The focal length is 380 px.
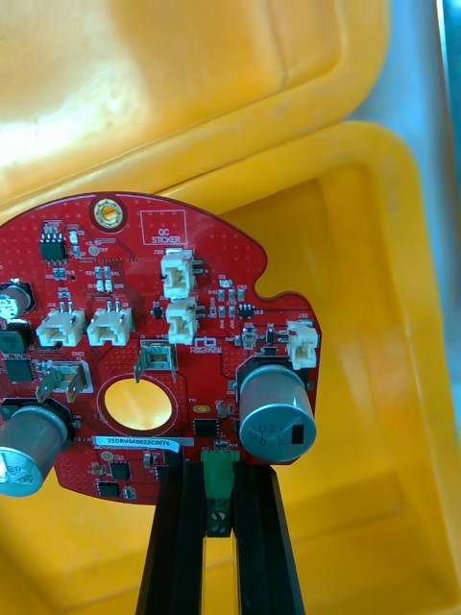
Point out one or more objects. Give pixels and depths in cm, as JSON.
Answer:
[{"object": "circuit board", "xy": [162, 327], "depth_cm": 9.0}]

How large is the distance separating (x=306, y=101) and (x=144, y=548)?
322 millimetres

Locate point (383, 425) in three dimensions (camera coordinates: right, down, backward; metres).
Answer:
(0.108, 0.085, -0.250)

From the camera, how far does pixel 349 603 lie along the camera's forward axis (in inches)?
10.79

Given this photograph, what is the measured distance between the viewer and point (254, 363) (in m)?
0.093

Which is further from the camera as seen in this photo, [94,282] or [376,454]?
[376,454]

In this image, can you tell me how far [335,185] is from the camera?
17.2cm

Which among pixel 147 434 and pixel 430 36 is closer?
pixel 147 434

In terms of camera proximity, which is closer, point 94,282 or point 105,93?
point 94,282

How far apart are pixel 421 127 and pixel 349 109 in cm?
8.8

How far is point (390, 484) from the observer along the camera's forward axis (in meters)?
0.275

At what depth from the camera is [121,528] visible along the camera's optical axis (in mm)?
282

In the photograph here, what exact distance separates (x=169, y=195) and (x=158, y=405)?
0.498 feet

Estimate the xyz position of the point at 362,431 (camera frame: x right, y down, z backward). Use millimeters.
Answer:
(97, 92, -257)

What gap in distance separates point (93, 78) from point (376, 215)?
0.471 feet

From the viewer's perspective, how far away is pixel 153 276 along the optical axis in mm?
86

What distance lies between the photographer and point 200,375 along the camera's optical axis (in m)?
0.095

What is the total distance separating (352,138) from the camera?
5.09 inches
